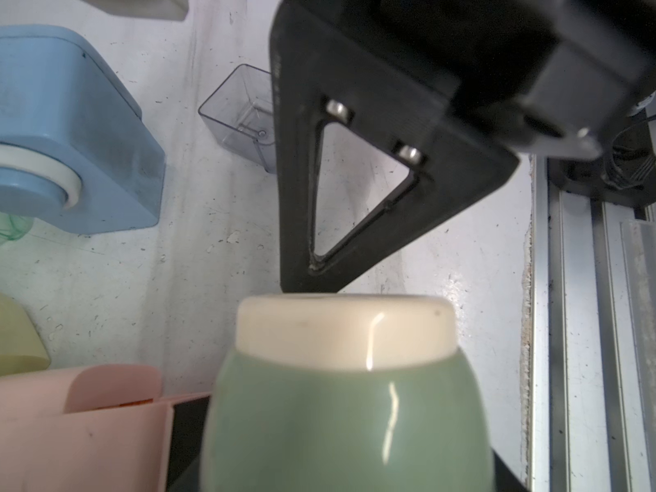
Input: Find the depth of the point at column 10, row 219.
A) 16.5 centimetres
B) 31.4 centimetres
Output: A
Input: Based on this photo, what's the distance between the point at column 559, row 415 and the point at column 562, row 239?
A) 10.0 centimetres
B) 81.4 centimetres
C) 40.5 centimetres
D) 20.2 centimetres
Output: A
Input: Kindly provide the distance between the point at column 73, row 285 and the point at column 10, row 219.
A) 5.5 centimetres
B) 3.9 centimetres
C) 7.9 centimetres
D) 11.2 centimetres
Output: A
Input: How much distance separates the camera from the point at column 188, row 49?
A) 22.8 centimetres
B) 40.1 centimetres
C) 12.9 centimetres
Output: A
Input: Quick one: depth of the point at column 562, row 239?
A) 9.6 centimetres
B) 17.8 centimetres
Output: B
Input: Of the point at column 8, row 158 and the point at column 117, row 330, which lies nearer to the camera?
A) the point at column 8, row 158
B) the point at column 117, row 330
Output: A
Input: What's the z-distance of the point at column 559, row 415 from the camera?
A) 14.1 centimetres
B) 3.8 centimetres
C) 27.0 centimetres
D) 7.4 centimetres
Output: A
